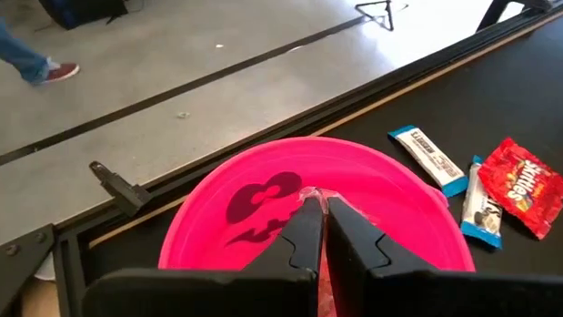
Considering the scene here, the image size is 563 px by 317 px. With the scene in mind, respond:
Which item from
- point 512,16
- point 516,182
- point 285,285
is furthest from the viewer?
point 512,16

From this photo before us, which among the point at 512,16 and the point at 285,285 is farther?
the point at 512,16

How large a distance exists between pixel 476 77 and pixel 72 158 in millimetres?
1616

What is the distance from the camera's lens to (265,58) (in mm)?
1829

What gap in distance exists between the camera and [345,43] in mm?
1913

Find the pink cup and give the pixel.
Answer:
(236, 191)

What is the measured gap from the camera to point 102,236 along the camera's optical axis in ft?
0.894

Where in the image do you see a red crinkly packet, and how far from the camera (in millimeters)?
(524, 185), 274 millimeters

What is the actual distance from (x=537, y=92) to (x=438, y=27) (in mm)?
1965

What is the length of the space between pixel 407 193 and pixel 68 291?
0.871 ft

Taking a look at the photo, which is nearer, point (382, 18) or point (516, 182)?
point (516, 182)

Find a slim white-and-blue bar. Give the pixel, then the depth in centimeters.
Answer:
[428, 158], 30.3 centimeters

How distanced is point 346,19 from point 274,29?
0.526 meters

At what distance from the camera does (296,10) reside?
7.155 feet

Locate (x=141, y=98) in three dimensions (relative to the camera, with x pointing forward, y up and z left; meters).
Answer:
(1.640, 0.331, 0.778)

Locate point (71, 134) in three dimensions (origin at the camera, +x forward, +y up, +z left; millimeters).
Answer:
(1496, 122, 1069)

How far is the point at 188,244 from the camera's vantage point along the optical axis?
15.6cm

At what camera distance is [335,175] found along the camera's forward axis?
18.6cm

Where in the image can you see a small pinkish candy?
(311, 194)

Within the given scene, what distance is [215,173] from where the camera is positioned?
0.171 metres

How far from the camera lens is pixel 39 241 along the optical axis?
0.846 feet
